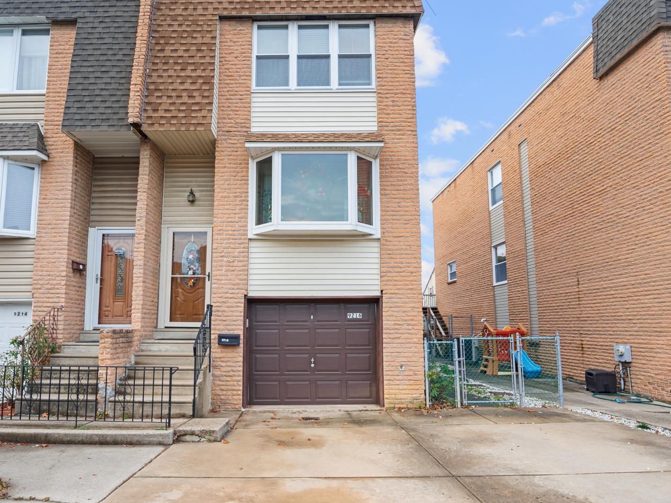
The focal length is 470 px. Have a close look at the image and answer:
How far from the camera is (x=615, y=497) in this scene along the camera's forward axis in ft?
14.7

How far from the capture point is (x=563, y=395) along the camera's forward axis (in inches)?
439

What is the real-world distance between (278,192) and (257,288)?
1964mm

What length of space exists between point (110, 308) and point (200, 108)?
4703mm

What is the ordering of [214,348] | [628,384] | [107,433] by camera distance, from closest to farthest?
[107,433] < [214,348] < [628,384]

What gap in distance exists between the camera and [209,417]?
7.61 meters

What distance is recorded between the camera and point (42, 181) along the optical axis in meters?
9.28

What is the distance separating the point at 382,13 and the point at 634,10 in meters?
6.16

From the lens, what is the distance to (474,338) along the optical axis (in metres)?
9.88

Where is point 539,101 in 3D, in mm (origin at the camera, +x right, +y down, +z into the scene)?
(6643, -4897, 16599)

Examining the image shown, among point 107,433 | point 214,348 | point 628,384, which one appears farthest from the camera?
point 628,384

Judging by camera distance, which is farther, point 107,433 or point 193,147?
point 193,147

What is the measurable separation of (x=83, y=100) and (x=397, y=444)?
8.65 m

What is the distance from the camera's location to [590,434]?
716 centimetres

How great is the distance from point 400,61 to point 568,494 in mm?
8532

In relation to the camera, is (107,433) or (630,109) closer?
(107,433)

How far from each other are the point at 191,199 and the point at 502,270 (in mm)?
13099

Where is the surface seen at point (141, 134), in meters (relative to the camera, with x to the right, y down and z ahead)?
(-3.91, -2.32, 9.20)

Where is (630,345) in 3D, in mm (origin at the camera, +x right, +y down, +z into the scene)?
(6930, 2274, 11721)

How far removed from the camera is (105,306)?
9.83 m

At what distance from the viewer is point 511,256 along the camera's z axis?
17.9 metres

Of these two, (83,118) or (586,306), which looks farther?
(586,306)

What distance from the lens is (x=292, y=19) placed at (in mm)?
10343
